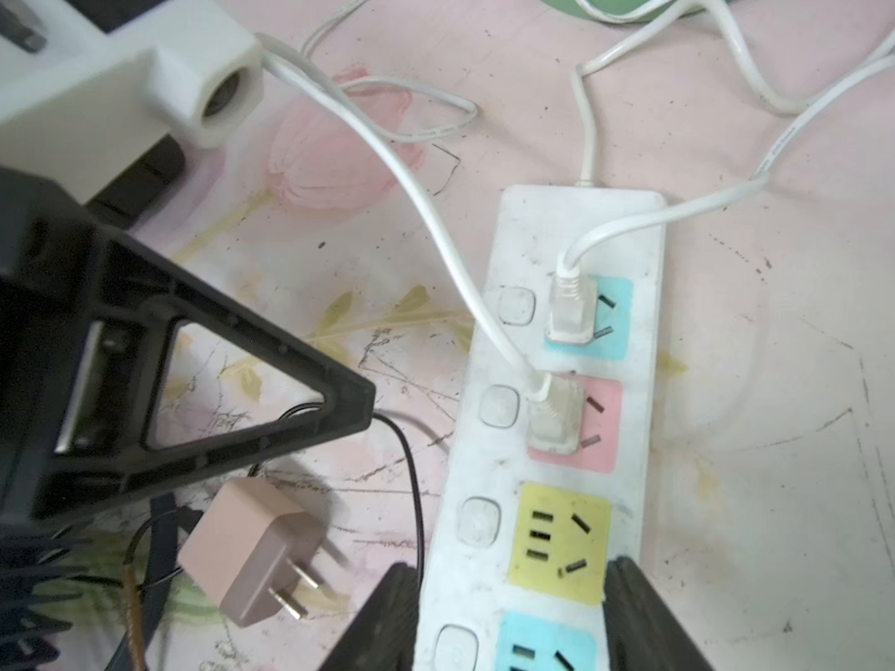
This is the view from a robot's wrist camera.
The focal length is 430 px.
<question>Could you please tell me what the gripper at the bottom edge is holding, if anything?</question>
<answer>The gripper doesn't appear to be holding anything.</answer>
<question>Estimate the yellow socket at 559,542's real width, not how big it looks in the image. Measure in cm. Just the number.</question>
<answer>3.4</answer>
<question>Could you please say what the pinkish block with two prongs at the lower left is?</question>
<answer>A plug-in power adapter</answer>
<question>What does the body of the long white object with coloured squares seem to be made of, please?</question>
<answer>It seems to be made of hard plastic.</answer>
